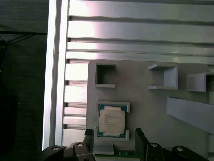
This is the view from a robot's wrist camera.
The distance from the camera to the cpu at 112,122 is 21.9 centimeters.
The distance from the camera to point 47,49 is 24.4 centimeters.
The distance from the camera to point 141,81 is 23.6 centimeters.
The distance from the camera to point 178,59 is 24.3 centimeters.
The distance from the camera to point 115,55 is 24.5 centimeters.
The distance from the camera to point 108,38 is 24.5 centimeters.
